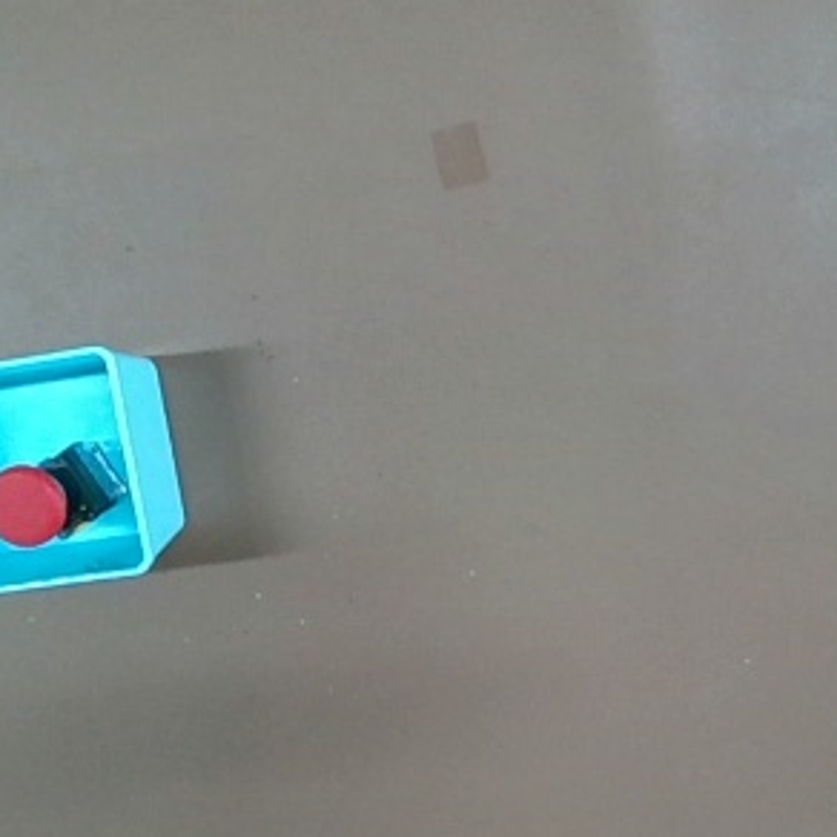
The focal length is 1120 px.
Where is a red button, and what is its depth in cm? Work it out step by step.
Pixel: (24, 500)
Endpoints: (25, 465), (25, 546)
Size in pixels = 546 − 465 = 81 px
Actual size ≈ 3.7 cm
Depth = focal length × actual size ÷ size in pixels = 1120 × 3.7 ÷ 81 = 51.2 cm
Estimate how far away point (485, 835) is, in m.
0.61
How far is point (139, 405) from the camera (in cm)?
53.9
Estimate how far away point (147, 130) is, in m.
0.56
